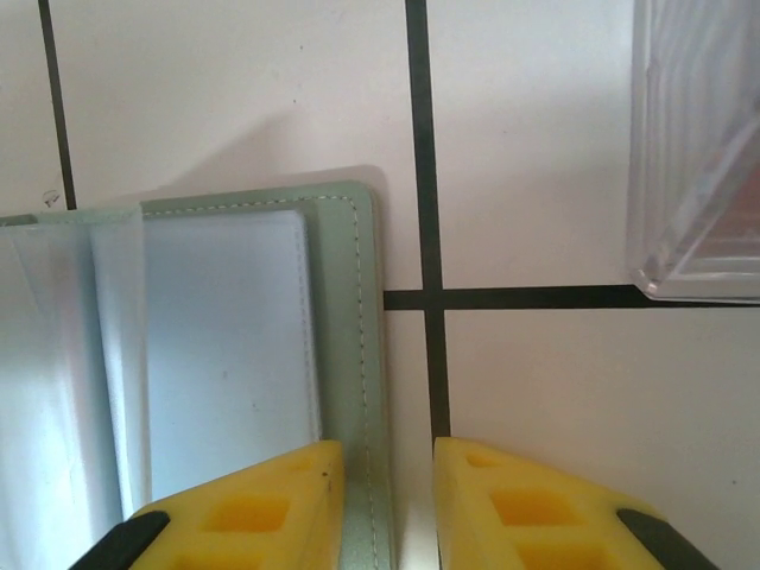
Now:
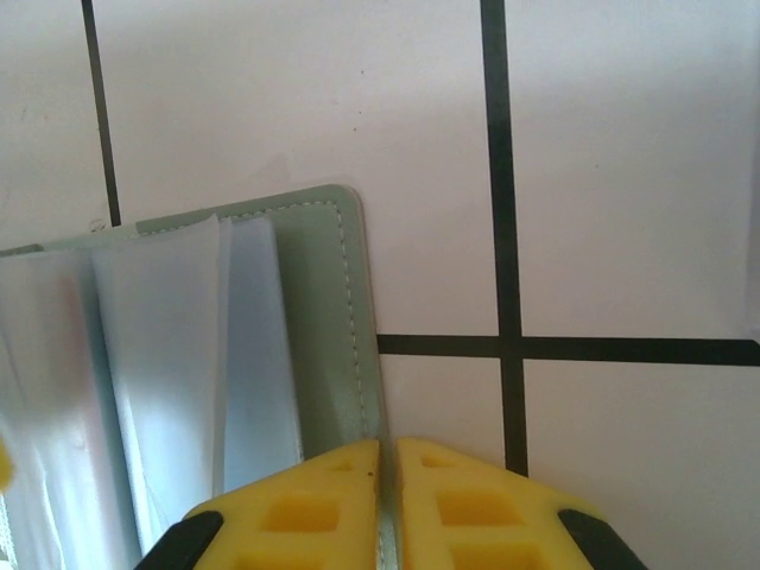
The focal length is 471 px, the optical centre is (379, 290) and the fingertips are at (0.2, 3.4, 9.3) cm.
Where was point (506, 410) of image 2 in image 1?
[430, 358]
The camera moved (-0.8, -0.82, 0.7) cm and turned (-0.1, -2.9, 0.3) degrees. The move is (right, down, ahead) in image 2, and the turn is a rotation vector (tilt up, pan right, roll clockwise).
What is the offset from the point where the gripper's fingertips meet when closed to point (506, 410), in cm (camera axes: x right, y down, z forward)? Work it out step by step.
Match in image 1: (430, 358)
Lens distortion: small
With the camera's turn undone = (430, 358) rotated by (0.1, 2.9, -0.3) degrees = (455, 357)
Parallax in y = 357 − 410 = -53 px
Pixels from centre = 357 − 290 = 67 px
Depth = (focal length × move down − pixels from centre × move ahead) / parallax = (471 × (-0.82) − 67 × 0.7) / (-53) = (-386.22 − 46.9) / (-53) = -433.12 / (-53) = 8.2 cm
Right of the camera = (x − centre x) × depth / focal length = (506 − 379) × 8.2 / 471 = 2.2 cm
Down from the camera = (y − centre y) × depth / focal length = (410 − 290) × 8.2 / 471 = 2.1 cm
Offset = (right, down, depth) − fingertips = (2.2, 2.1, 8.2) − (0.2, 3.4, 9.3) = (2.0, -1.3, -1.1) cm
Would closing now pinch that exact spot? maybe
